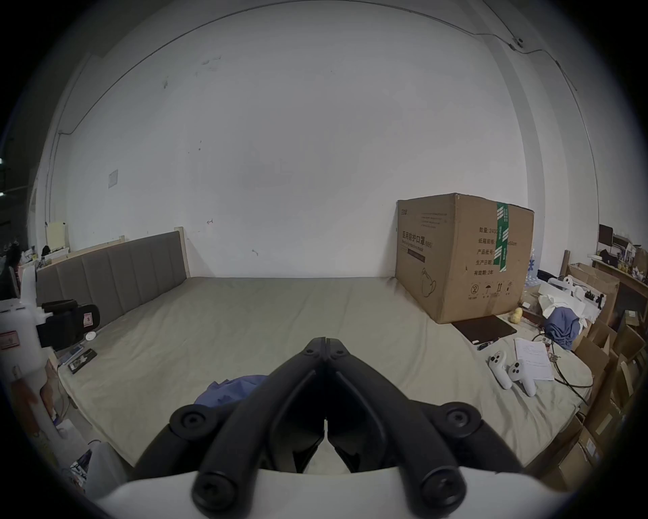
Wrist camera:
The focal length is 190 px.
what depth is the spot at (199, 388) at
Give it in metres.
~0.344 m
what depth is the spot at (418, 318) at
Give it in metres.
~0.691 m
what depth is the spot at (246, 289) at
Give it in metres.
~1.020 m
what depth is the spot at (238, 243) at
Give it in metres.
~1.195 m
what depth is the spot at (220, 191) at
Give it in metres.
~1.113 m
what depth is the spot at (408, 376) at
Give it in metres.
~0.407 m
